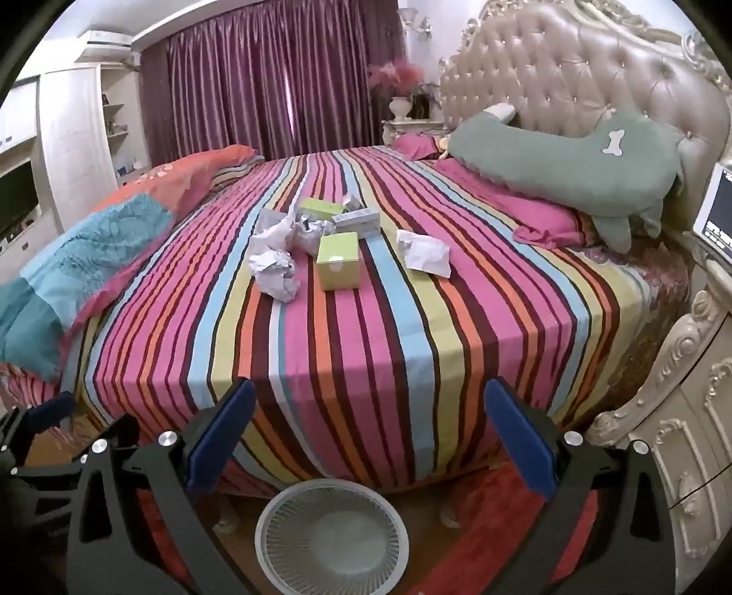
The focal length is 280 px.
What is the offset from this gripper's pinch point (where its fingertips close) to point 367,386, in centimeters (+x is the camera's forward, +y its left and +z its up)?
(16.8, 0.6, -5.7)

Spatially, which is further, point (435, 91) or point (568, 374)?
point (435, 91)

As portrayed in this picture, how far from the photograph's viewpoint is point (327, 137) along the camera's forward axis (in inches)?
97.29

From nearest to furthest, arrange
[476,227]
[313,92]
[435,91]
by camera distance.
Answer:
[476,227], [435,91], [313,92]

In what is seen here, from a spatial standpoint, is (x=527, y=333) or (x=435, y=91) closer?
(x=527, y=333)

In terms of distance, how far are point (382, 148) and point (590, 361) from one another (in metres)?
1.538

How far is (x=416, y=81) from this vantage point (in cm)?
167.2

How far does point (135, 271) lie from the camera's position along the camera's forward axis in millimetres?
488

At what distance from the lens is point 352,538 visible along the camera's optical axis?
45.3cm

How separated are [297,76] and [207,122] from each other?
106.5 centimetres

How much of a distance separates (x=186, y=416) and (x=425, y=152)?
1.221 metres

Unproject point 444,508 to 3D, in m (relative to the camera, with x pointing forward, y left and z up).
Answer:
(0.504, -0.169, -0.481)

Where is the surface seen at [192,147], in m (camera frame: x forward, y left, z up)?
(2.282, 1.964, 1.679)

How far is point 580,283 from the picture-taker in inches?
13.84

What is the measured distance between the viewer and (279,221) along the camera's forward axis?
1.505 ft

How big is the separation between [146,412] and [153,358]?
0.084 metres

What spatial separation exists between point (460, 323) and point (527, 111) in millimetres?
1008

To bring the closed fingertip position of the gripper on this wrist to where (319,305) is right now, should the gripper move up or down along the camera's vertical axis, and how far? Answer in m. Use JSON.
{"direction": "up", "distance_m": 0.029}

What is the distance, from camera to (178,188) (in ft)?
2.389

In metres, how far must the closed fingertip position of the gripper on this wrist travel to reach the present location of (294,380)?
0.191

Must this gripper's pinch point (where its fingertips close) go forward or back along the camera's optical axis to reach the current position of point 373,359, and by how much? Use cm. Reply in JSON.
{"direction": "forward", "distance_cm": 17.1}

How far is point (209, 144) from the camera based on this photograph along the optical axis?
2.311m

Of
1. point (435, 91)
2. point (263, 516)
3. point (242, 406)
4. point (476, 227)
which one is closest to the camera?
point (242, 406)

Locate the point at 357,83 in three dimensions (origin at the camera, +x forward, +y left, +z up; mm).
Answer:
(2153, 143, 2130)

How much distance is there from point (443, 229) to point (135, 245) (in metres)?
0.734

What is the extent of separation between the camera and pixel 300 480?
397mm

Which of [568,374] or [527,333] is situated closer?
[527,333]
